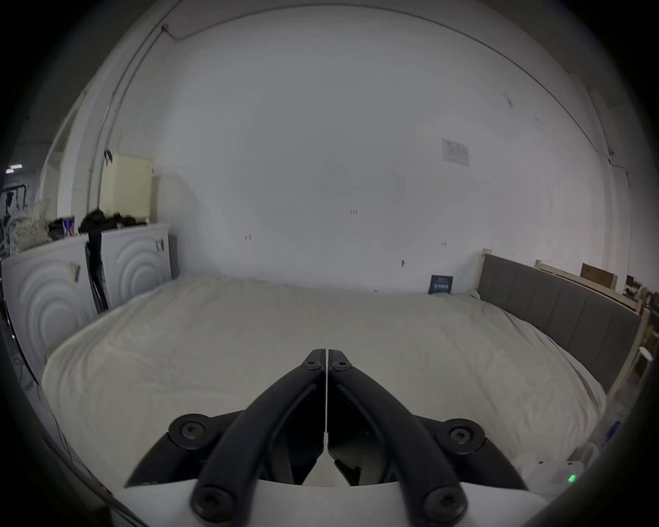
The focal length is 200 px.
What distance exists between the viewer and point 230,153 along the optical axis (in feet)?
3.431

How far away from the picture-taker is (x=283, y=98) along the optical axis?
0.955 metres

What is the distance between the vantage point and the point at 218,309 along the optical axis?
71.1 centimetres

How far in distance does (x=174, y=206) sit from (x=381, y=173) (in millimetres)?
1488

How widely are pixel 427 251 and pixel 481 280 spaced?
44.7 cm

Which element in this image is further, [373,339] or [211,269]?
[211,269]

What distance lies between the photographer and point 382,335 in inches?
25.91

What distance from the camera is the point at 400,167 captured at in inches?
41.14

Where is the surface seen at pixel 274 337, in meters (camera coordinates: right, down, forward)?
(-0.180, 0.239, 0.593)

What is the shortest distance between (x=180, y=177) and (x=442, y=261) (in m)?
1.968

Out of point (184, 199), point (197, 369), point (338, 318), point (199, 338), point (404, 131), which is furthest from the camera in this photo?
point (184, 199)

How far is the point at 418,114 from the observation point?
952mm

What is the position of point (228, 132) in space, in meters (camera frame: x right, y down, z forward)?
(-0.684, -0.892, 1.011)

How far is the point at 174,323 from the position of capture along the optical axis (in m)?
0.548

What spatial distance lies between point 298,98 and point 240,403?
151.9cm

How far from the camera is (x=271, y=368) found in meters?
0.452

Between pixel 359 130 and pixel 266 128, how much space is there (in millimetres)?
586

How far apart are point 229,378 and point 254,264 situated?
888 millimetres

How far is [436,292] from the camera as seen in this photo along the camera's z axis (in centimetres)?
120.1

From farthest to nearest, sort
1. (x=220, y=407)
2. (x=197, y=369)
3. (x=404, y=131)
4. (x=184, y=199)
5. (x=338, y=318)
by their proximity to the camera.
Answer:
(x=184, y=199) → (x=404, y=131) → (x=338, y=318) → (x=197, y=369) → (x=220, y=407)

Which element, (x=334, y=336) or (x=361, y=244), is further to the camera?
(x=361, y=244)

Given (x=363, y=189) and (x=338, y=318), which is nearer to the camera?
(x=338, y=318)

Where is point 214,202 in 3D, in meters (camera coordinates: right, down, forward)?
(-0.772, -0.417, 1.119)
